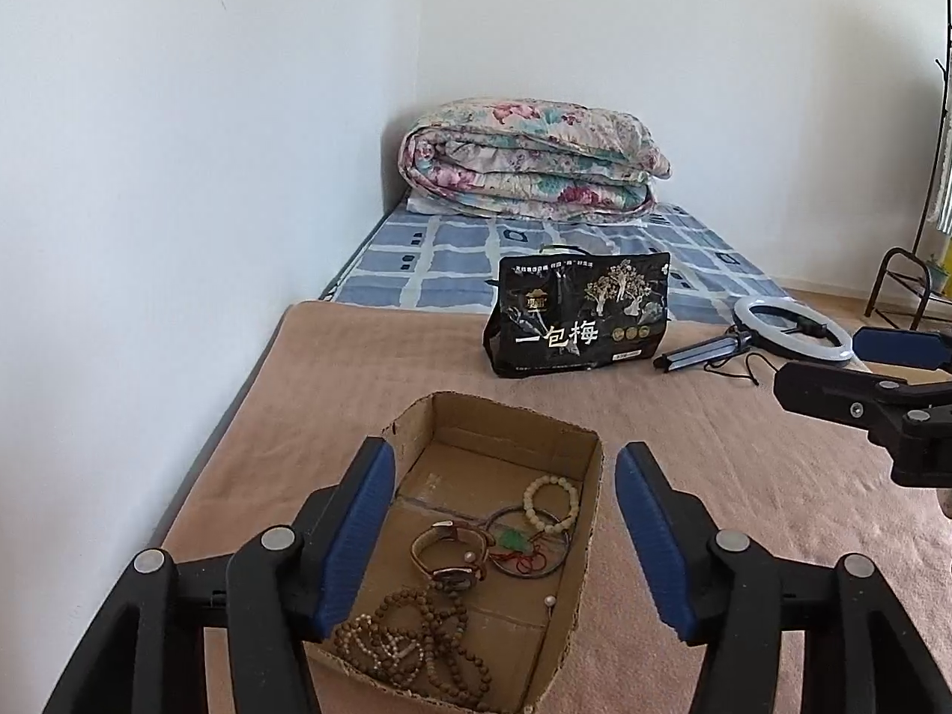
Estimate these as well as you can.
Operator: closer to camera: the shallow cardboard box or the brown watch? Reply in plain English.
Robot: When the shallow cardboard box and the brown watch are compared by distance to the camera, the closer is the brown watch.
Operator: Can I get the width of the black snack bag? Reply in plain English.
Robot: Measured across, the black snack bag comes to 157 mm.
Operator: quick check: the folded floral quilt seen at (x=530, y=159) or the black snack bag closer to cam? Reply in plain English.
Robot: Between the folded floral quilt and the black snack bag, the one closer to the camera is the black snack bag.
